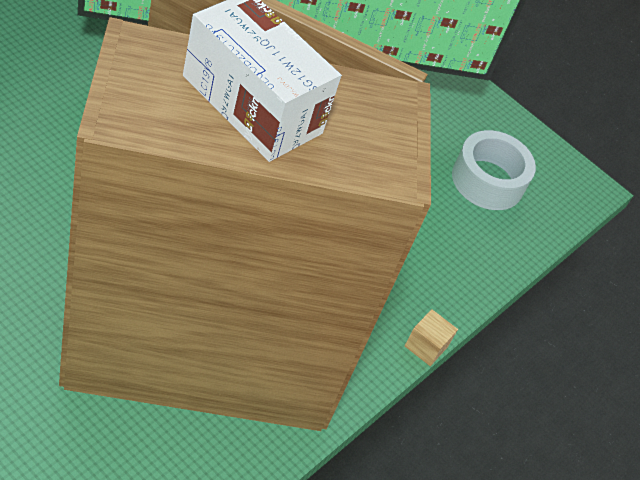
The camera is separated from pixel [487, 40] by 1.5 meters.
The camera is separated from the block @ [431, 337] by 1.3 meters.
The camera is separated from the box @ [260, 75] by 0.9 meters.
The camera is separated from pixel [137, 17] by 1.5 meters.
